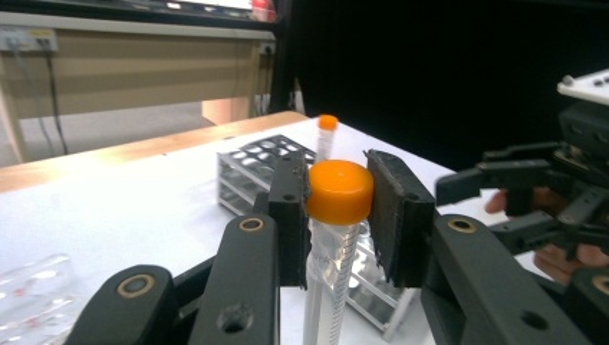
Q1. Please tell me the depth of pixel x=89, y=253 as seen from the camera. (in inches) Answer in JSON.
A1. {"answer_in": 11.5}

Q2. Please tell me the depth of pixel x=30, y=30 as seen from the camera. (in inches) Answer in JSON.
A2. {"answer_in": 45.3}

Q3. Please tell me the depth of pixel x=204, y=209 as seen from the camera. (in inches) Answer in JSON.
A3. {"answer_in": 14.8}

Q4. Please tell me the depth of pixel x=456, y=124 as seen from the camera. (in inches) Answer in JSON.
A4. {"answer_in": 43.3}

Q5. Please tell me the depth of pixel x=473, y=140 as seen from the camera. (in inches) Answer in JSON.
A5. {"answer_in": 42.2}

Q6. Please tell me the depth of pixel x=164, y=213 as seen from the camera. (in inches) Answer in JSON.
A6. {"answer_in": 14.1}

